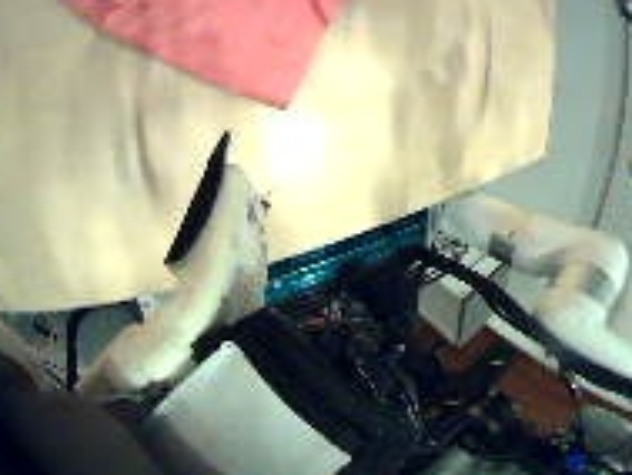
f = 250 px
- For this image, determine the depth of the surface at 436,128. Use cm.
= 29.0
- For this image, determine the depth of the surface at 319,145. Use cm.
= 24.8
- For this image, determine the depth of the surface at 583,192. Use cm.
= 66.3
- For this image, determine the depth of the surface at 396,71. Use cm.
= 22.9
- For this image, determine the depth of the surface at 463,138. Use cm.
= 31.7
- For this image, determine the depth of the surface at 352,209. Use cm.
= 30.3
